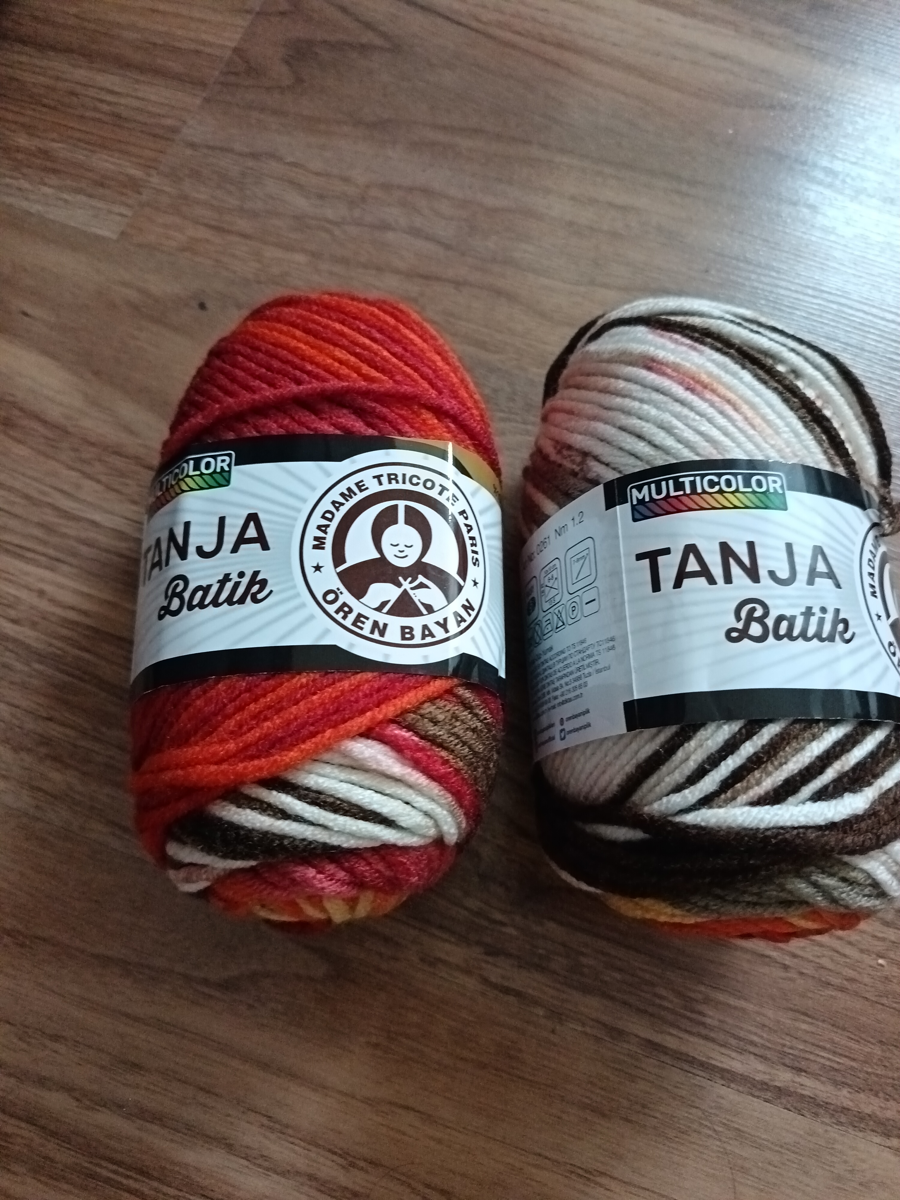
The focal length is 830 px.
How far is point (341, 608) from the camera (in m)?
0.17
